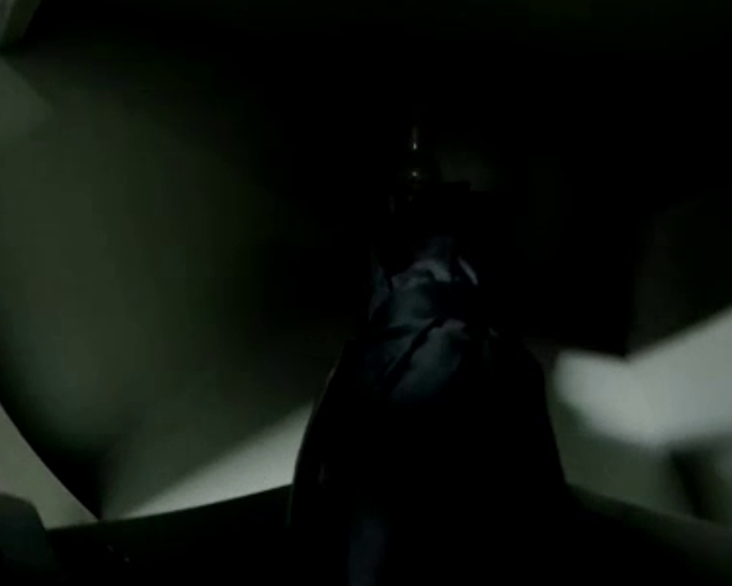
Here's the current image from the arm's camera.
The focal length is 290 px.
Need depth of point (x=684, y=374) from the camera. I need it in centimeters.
9.8 cm
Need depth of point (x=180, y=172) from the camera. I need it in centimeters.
14.9 cm
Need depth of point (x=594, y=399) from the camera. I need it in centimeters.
14.7 cm
